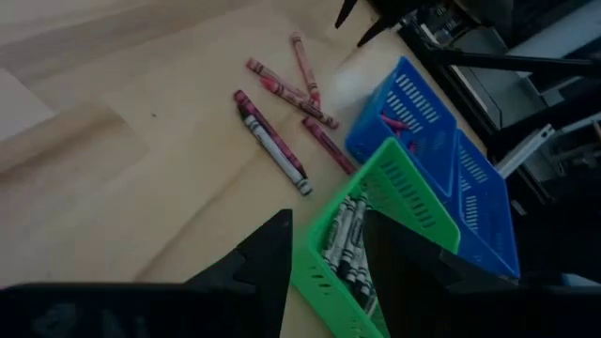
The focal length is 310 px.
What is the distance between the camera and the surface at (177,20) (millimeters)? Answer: I'd estimate 247 millimeters.
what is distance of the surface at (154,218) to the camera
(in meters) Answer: Roughly 0.177 meters from the viewpoint.
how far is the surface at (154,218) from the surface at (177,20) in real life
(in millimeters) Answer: The distance is about 167 millimeters.
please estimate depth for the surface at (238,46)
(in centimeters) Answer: 27.9 centimeters.
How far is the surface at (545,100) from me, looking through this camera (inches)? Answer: The camera is 158.9 inches from the surface at (545,100).
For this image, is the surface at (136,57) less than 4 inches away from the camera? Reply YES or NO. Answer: NO
